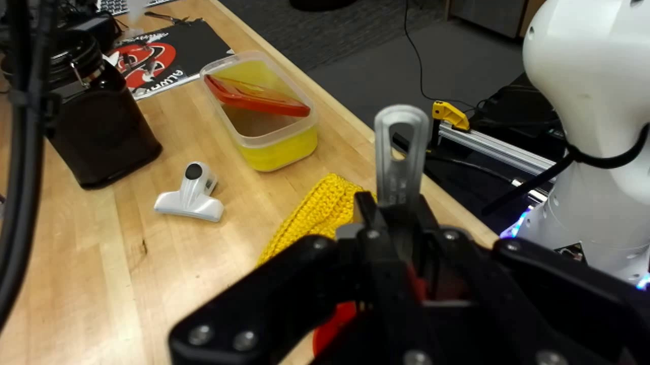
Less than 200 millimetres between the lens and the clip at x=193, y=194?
no
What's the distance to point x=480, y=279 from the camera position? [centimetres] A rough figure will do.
10 centimetres from the camera.
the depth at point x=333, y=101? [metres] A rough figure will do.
That's 0.61 metres.
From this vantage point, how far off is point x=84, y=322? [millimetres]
Approximately 384 millimetres.
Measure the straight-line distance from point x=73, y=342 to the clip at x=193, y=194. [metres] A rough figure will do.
About 0.19 metres apart.
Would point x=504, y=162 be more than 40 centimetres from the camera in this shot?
yes
